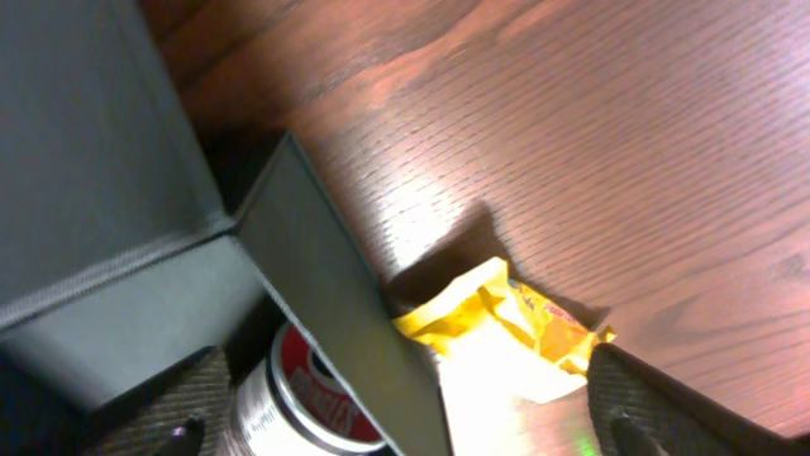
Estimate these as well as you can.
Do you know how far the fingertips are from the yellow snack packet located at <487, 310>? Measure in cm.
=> 10.5 centimetres
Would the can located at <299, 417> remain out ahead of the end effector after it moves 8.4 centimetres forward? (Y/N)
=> N
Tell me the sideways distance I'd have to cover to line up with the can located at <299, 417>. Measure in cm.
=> Left by 4.0 centimetres
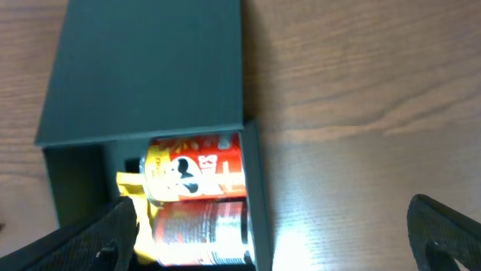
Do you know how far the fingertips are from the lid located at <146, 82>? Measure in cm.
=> 21.6 centimetres
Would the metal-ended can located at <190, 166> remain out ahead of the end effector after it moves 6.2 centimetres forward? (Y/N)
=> Y
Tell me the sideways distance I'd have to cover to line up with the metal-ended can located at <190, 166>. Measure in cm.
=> Left by 7.3 centimetres
